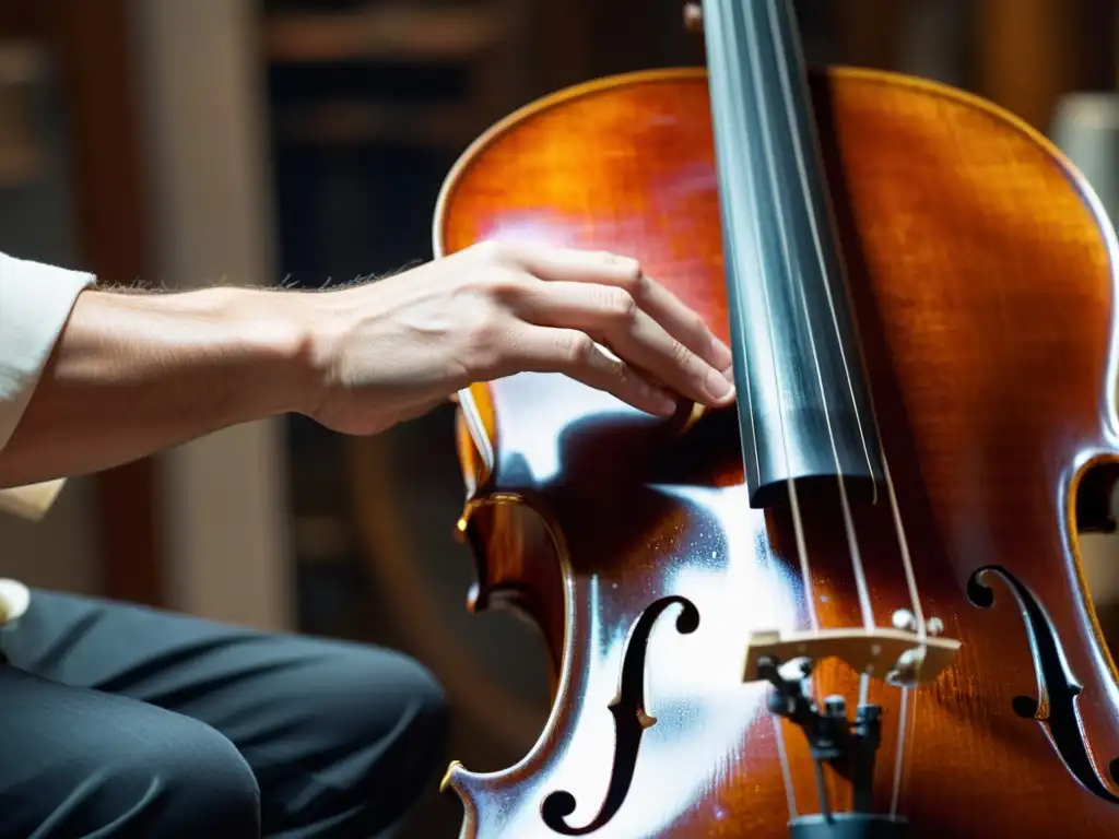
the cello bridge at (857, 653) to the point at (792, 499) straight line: 0.131 metres
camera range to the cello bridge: 0.839 metres
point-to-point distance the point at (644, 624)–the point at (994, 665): 0.172 metres
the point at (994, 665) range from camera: 0.936 metres
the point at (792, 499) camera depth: 0.953 metres
